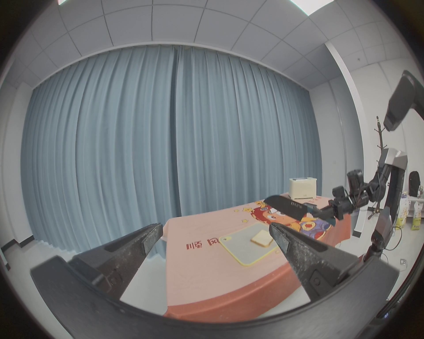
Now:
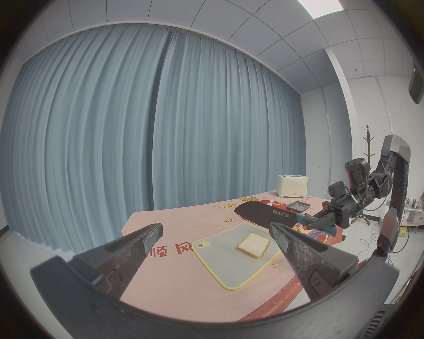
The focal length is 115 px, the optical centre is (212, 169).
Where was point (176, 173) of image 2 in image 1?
[198, 182]
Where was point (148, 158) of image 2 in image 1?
[173, 171]
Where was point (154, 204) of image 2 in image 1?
[181, 210]
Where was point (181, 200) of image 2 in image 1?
[204, 205]
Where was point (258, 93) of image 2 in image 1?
[267, 97]
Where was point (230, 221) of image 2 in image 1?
[246, 222]
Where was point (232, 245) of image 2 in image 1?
[247, 238]
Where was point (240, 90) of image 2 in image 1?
[249, 98]
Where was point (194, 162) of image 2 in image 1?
[213, 171]
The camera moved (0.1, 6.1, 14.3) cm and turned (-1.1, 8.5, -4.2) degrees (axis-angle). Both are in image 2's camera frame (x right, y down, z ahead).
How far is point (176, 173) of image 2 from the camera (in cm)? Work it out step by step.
Same point in image 1: (198, 182)
Lens distortion: small
With the camera's turn undone = (198, 182) rotated by (1.1, -8.5, 4.2) degrees = (179, 178)
Parallax in y = 178 − 173 = 5 px, too small to triangulate
Depth by eye ≈ 106.0 cm
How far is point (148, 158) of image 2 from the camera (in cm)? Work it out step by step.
Same point in image 1: (173, 171)
Lens distortion: too large to triangulate
Depth by eye ≈ 93.5 cm
